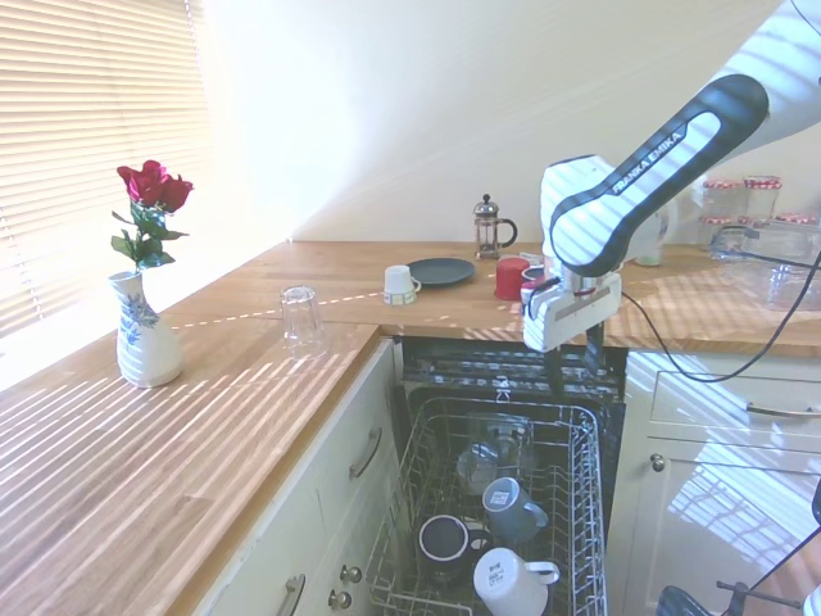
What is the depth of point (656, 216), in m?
0.61
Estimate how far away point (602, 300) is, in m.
0.78
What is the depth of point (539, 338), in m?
0.71
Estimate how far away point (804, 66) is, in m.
0.43
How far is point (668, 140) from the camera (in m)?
0.49
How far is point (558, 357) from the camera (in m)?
0.76
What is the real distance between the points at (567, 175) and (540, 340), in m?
0.23
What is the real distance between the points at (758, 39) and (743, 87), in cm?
5.0
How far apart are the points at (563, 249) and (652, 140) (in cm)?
14.5
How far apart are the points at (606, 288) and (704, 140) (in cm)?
33.7
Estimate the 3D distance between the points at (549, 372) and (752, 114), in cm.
43.4
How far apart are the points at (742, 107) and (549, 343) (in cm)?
36.8
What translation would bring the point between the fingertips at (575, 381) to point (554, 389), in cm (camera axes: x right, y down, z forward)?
-4.0, 0.8, -2.6
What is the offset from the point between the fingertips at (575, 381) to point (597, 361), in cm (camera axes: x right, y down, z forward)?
3.7, -3.2, 0.6
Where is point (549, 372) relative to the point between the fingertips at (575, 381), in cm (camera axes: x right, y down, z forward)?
-5.1, -1.9, -3.6
